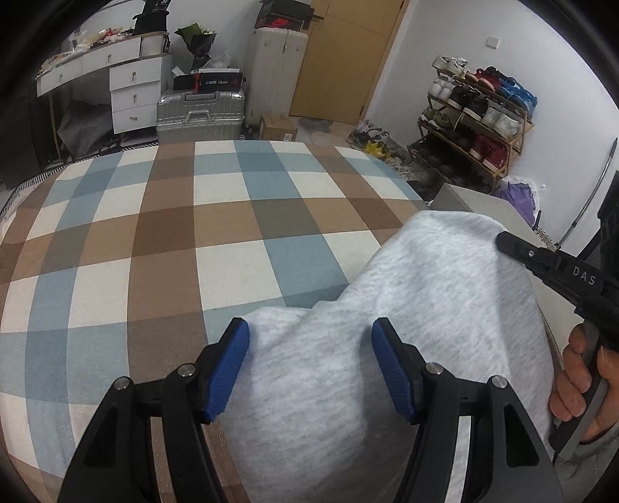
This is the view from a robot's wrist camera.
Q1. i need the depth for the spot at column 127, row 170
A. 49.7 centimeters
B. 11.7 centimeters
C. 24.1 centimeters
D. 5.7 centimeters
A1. C.

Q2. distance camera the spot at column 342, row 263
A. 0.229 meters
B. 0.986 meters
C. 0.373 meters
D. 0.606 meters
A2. A.

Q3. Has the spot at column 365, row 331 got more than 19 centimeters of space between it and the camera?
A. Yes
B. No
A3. B.

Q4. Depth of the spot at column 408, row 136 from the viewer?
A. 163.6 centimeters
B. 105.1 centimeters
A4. A.

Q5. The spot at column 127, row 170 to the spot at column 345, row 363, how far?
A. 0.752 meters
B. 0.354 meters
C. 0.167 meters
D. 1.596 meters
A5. B.

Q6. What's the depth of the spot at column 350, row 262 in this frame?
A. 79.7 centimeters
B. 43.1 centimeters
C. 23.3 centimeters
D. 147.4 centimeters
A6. C.

